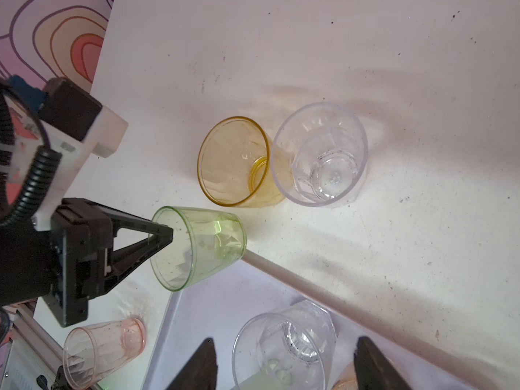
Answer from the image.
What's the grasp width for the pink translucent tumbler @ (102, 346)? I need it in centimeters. 7.1
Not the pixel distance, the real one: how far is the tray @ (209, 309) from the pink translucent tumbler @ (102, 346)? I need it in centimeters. 15.4
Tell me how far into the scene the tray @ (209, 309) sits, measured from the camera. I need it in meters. 0.337
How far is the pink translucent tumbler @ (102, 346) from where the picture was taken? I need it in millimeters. 336
